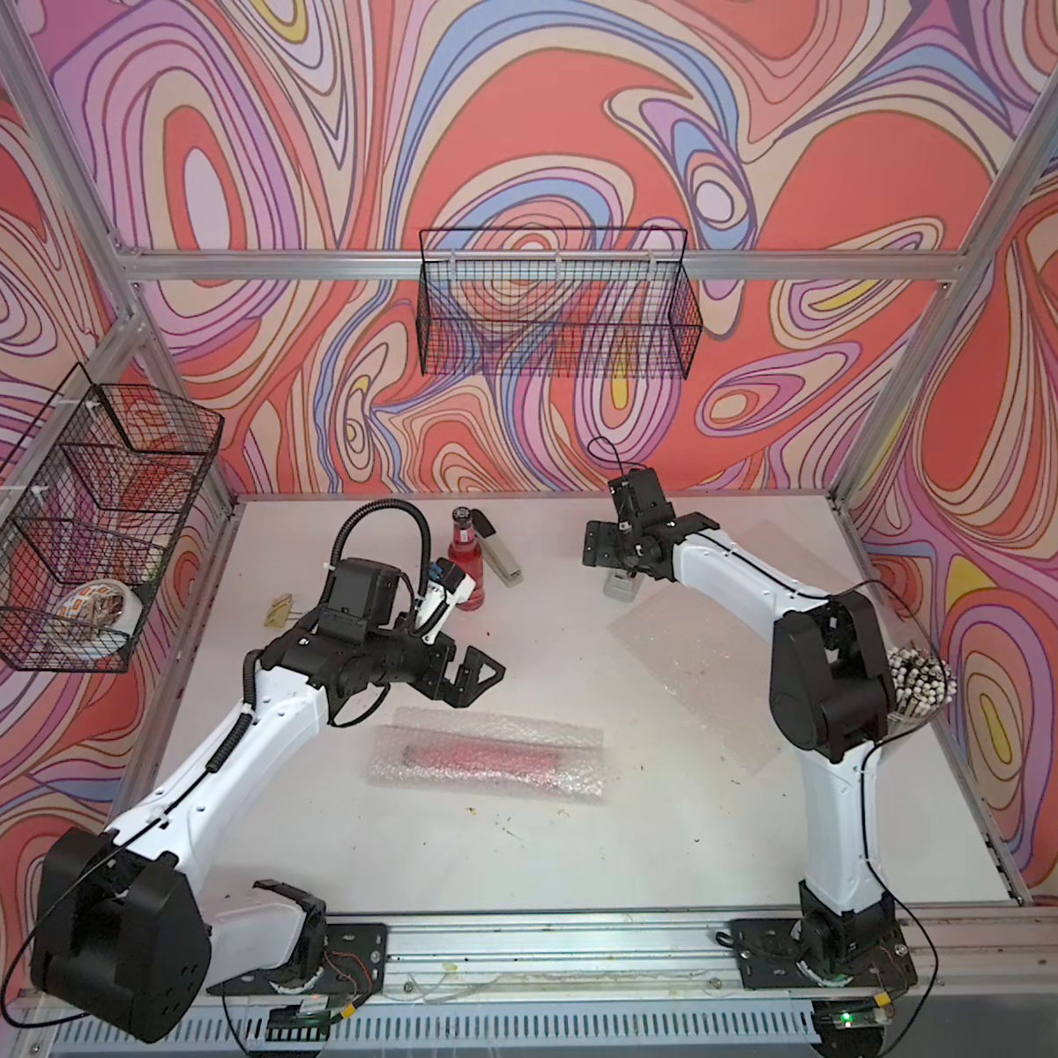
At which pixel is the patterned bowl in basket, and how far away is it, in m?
(99, 615), 0.732 m
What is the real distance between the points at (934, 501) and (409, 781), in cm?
89.1
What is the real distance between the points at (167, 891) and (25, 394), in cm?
63.4
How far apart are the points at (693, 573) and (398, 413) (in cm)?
63.5
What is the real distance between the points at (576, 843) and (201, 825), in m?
0.527
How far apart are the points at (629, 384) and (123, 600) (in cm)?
81.1
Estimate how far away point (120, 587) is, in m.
0.729
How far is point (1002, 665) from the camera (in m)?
0.869
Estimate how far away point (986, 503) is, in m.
0.896
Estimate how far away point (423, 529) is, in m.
0.670
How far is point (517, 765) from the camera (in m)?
0.834
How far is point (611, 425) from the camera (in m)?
1.159
